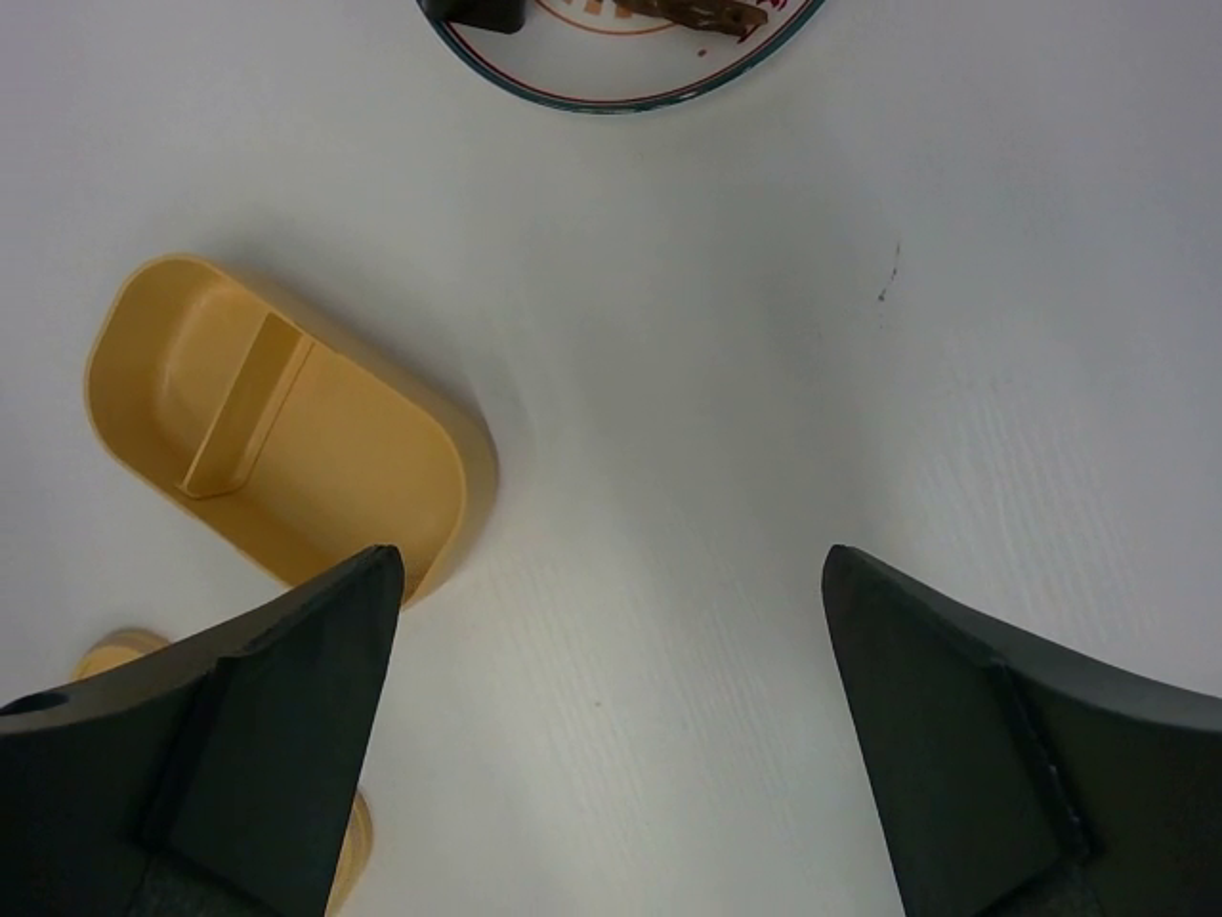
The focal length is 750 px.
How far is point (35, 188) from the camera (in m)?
0.381
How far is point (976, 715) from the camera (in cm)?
8.8
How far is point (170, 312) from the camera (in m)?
0.353
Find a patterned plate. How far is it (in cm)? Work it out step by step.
Position in the image: (583, 56)
Edge pixels: (459, 56), (768, 56)
Span in pixels = 768 - 459 = 309 px
Real span ≈ 12.5 cm
Distance from the camera = focal length × real span / span in pixels = 750 × 12.5 / 309 = 30.3 cm
